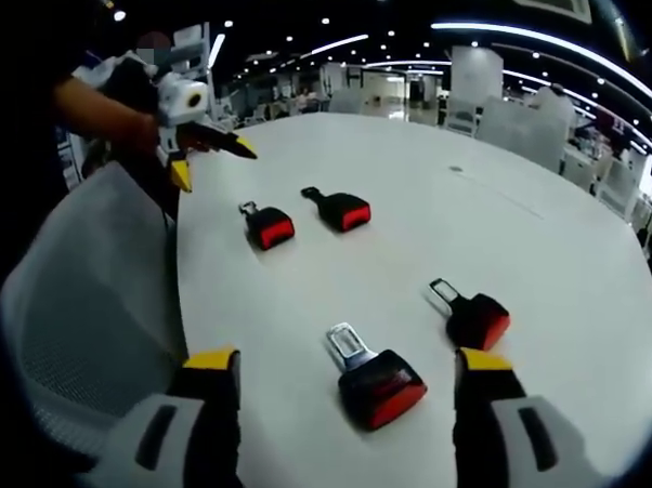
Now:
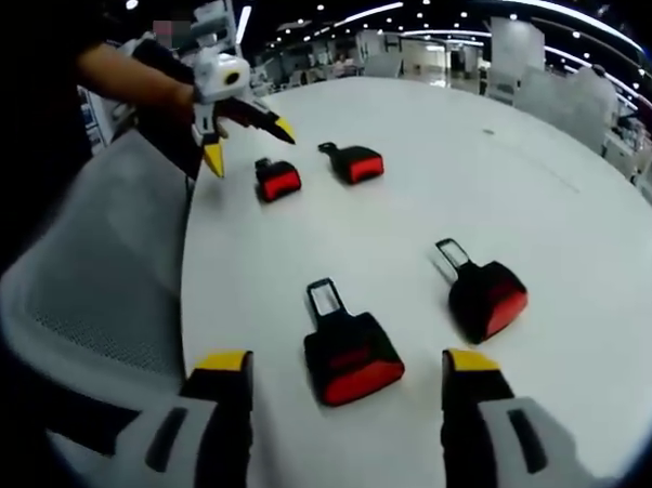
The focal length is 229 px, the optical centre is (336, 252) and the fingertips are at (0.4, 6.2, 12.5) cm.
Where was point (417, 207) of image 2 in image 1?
[405, 250]
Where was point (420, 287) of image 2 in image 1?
[420, 322]
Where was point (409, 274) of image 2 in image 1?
[409, 312]
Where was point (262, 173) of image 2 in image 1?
[254, 220]
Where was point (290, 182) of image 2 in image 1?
[285, 231]
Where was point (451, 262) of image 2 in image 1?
[443, 298]
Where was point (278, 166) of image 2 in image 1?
[269, 213]
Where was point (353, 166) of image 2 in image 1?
[345, 215]
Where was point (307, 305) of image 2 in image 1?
[329, 350]
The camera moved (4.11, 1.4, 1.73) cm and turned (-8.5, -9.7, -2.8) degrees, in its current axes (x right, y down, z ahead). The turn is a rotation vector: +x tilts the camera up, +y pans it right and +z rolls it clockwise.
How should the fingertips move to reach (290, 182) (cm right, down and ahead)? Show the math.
Match in image 1: (285, 231)
Lens distortion: small
Without the rotation = (285, 231) rotated by (8.5, 9.7, 2.8) degrees = (326, 195)
Disparity in x = 326 - 290 = 36 px
Pixels from centre = 326 - 336 = -10 px
Depth = (focal length * move right - pixels from centre * move ahead) / disparity = (229 * 4.11 - (-10) * 1.73) / 36 = (941.19 - (-17.3)) / 36 = 958.49 / 36 = 26.6 cm
Right of the camera: about -5.6 cm
Down from the camera: about -8.6 cm
From the fingertips = (right, down, depth) - fingertips = (-5.6, -8.6, 26.6) - (0.4, 6.2, 12.5) = (-6.0, -14.8, 14.1) cm
If I closed now, would that point be between the fingertips? no
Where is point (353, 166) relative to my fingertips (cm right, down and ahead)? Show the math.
Match in image 1: (345, 215)
Lens distortion: small
Without the rotation = (345, 215) rotated by (8.5, 9.7, 2.8) degrees = (388, 179)
Disparity in x = 388 - 353 = 35 px
Pixels from centre = 388 - 336 = 52 px
Depth = (focal length * move right - pixels from centre * move ahead) / disparity = (229 * 4.11 - 52 * 1.73) / 35 = (941.19 - 89.96) / 35 = 851.23 / 35 = 24.3 cm
Right of the camera: about 1.9 cm
Down from the camera: about -9.7 cm
From the fingertips = (right, down, depth) - fingertips = (1.9, -9.7, 24.3) - (0.4, 6.2, 12.5) = (1.5, -15.9, 11.8) cm
If I closed now, would that point be between the fingertips? no
